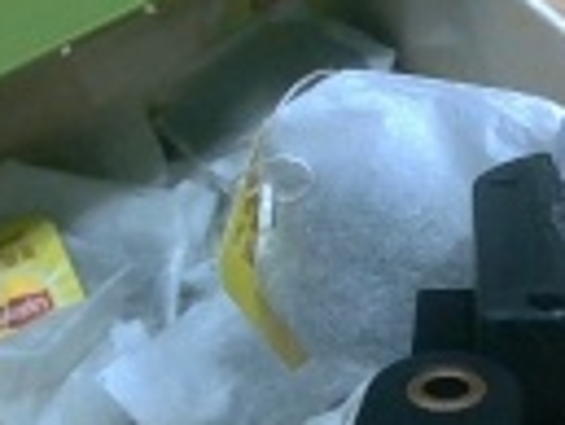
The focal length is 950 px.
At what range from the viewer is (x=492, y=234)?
0.093 meters

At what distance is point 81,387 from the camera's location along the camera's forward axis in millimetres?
208

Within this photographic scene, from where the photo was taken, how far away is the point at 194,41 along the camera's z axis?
0.871ft

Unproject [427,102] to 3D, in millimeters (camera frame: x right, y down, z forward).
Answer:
(20, -15, 128)

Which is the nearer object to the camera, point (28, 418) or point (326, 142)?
point (326, 142)

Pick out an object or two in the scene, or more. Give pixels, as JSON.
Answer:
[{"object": "tea bags", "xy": [199, 273]}]

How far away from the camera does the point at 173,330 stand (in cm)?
21.2

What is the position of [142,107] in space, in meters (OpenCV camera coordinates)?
(-0.035, -0.028, 0.261)

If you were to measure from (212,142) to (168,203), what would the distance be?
19 mm

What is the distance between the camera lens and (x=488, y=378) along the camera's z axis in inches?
2.93

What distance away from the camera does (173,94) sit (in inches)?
10.26

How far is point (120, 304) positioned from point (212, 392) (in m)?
0.032

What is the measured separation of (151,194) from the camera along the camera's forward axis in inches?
9.44

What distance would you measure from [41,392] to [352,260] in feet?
0.321

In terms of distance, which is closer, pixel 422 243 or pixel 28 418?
pixel 422 243

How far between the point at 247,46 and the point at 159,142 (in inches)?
1.35

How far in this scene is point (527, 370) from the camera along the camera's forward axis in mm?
80
